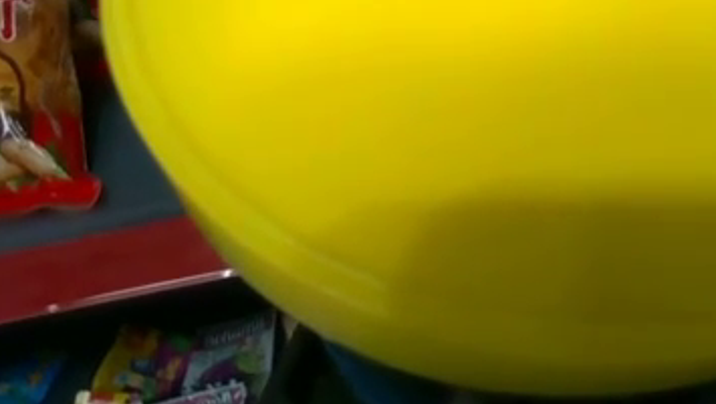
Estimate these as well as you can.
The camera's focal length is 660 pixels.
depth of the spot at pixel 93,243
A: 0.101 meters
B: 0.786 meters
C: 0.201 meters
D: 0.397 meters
D
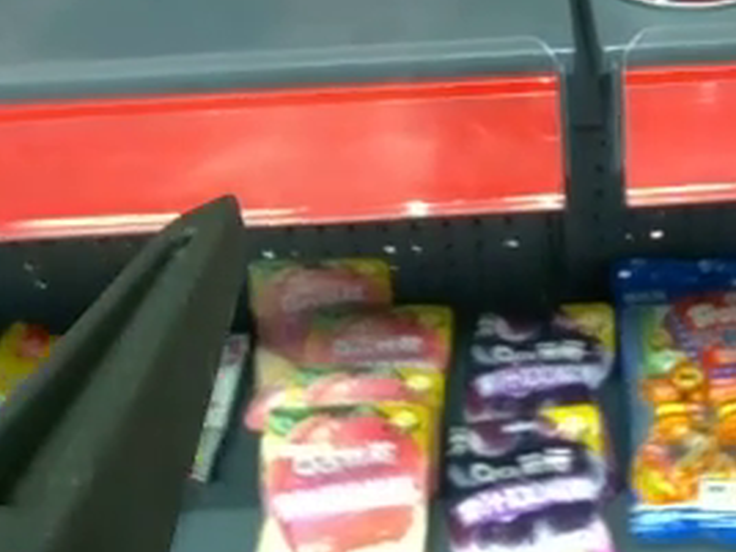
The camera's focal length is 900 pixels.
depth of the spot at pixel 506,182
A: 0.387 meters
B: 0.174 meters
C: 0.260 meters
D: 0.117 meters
C
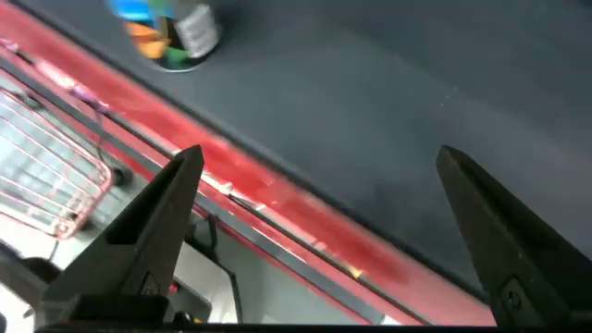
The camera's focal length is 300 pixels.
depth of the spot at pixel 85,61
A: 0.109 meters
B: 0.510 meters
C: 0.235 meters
C
